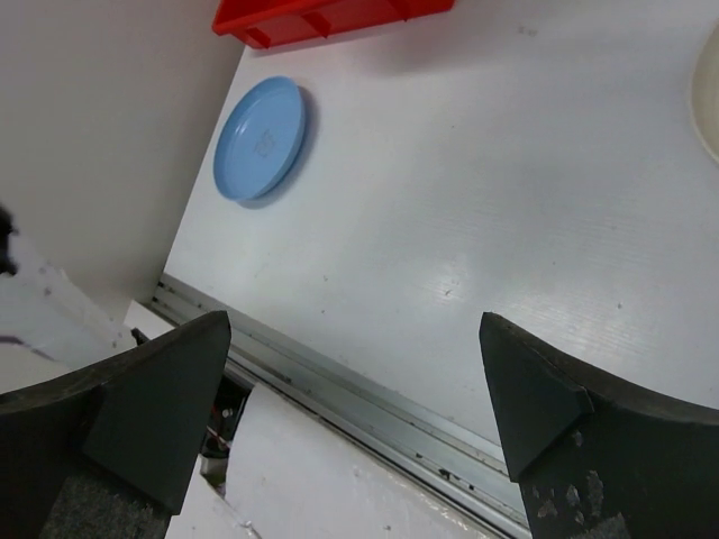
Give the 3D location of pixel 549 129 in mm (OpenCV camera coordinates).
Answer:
(163, -123, 396)

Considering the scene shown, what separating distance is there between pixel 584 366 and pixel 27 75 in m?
0.819

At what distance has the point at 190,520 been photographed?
1.853 ft

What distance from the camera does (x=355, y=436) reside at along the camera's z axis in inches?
17.95

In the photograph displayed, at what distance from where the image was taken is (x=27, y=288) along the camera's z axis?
1.139 feet

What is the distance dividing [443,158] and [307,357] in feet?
0.891

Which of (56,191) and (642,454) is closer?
(642,454)

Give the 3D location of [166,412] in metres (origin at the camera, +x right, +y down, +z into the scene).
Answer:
(-0.048, 0.035, 0.104)

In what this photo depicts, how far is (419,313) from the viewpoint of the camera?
1.420 feet

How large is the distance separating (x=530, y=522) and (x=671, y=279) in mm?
280

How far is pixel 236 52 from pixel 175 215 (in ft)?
1.098

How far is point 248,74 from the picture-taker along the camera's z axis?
0.756 m

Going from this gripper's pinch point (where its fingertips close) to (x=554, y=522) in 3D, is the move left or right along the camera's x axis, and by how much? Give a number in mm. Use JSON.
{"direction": "right", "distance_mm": 44}

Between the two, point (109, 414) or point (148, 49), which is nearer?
point (109, 414)

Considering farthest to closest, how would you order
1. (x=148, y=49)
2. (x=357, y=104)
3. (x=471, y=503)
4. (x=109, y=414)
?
(x=148, y=49) → (x=357, y=104) → (x=471, y=503) → (x=109, y=414)

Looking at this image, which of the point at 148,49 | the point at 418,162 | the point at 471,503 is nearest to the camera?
the point at 471,503

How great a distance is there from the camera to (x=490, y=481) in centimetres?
36.1

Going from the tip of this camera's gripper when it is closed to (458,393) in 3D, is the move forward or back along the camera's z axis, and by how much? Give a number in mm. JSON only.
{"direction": "forward", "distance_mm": 239}

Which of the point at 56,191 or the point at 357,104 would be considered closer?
the point at 357,104

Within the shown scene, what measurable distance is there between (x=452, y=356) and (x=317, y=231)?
241 millimetres

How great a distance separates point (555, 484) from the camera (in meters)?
0.089

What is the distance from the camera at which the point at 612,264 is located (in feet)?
1.109

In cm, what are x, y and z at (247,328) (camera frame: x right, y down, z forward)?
(-16.5, 8.4, 59.8)

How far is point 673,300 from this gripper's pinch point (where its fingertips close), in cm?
27.2

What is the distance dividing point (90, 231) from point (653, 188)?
0.788 m

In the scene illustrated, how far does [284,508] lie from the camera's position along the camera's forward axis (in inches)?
18.60

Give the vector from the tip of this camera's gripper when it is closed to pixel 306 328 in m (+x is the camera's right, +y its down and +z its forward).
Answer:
(-0.069, 0.055, 0.375)
